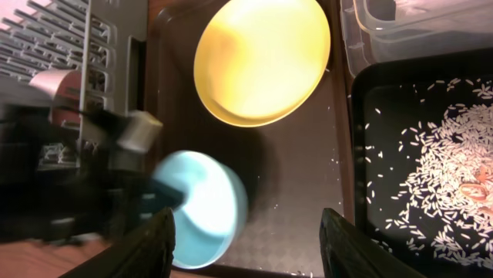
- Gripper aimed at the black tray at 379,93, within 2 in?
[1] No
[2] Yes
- 1
